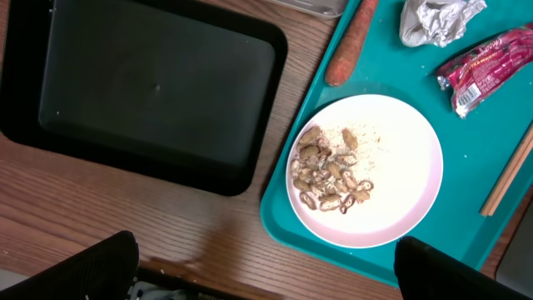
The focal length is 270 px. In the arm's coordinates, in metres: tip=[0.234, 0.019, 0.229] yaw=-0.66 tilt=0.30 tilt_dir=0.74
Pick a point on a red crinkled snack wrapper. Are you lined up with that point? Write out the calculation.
Red crinkled snack wrapper: at (478, 71)
Where the gripper would land: (256, 150)
Offset right in the picture ≈ 0.242 m
Offset up in the picture ≈ 0.091 m
Picture right, in the arm's axes = (cos(yaw), sin(yaw)) = (cos(-0.66), sin(-0.66)) = (0.790, -0.613)
Picture up, in the arm's axes = (-sin(yaw), cos(yaw)) = (0.613, 0.790)
Move = offset right × picture right + offset up × picture up = 0.242 × (0.790, -0.613) + 0.091 × (0.613, 0.790) = (0.247, -0.076) m
Target = tip + move = (0.234, 0.019) + (0.247, -0.076) = (0.481, -0.057) m
Length of the move = √(0.247² + (-0.076)²) = 0.258 m
Lined up (within 0.02 m)? 0.258 ≥ 0.02, so no
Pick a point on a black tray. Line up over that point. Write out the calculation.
Black tray: at (141, 77)
Where the gripper would land: (256, 150)
Offset right in the picture ≈ -0.130 m
Offset up in the picture ≈ 0.081 m
Picture right, in the arm's axes = (cos(yaw), sin(yaw)) = (cos(-0.66), sin(-0.66)) = (0.790, -0.613)
Picture up, in the arm's axes = (-sin(yaw), cos(yaw)) = (0.613, 0.790)
Move = offset right × picture right + offset up × picture up = -0.130 × (0.790, -0.613) + 0.081 × (0.613, 0.790) = (-0.053, 0.144) m
Target = tip + move = (0.234, 0.019) + (-0.053, 0.144) = (0.181, 0.163) m
Length of the move = √((-0.053)² + 0.144²) = 0.153 m
Lined up already (within 0.02 m)? 0.153 ≥ 0.02, so no
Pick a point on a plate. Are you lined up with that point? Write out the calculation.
Plate: at (398, 151)
Where the gripper would land: (256, 150)
Offset right in the picture ≈ 0.171 m
Offset up in the picture ≈ -0.002 m
Picture right, in the arm's axes = (cos(yaw), sin(yaw)) = (cos(-0.66), sin(-0.66)) = (0.790, -0.613)
Picture up, in the arm's axes = (-sin(yaw), cos(yaw)) = (0.613, 0.790)
Move = offset right × picture right + offset up × picture up = 0.171 × (0.790, -0.613) + (-0.002) × (0.613, 0.790) = (0.134, -0.106) m
Target = tip + move = (0.234, 0.019) + (0.134, -0.106) = (0.368, -0.087) m
Length of the move = √(0.134² + (-0.106)²) = 0.171 m
Lined up (within 0.02 m)? 0.171 ≥ 0.02, so no
